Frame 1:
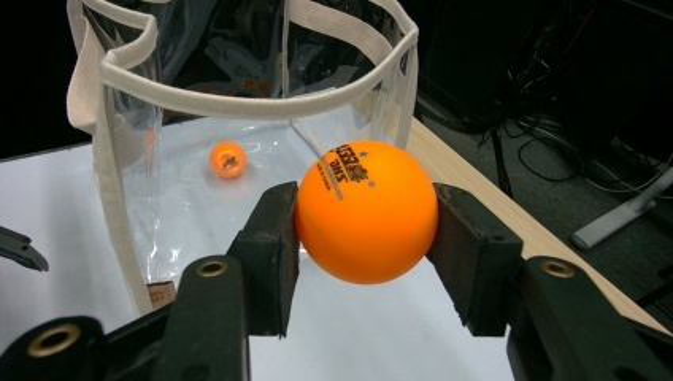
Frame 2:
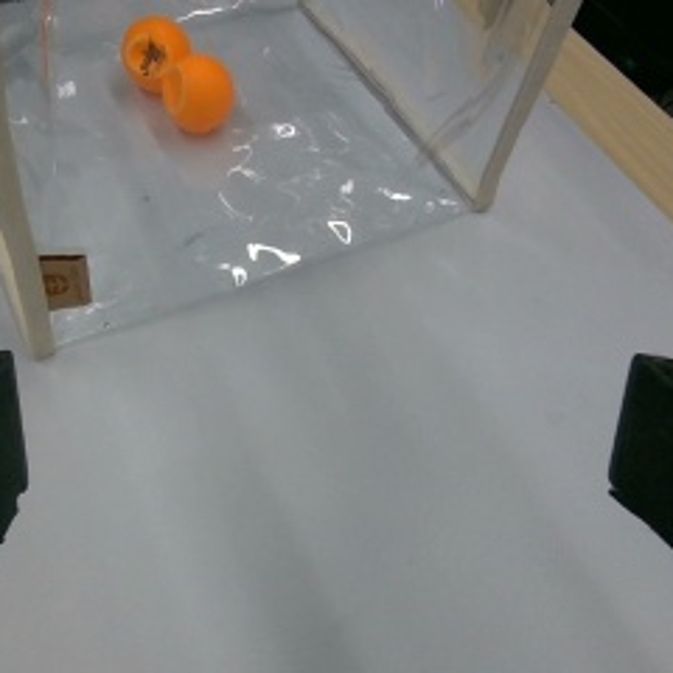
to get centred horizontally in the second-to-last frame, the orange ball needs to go right.
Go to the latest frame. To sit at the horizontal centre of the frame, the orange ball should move right.
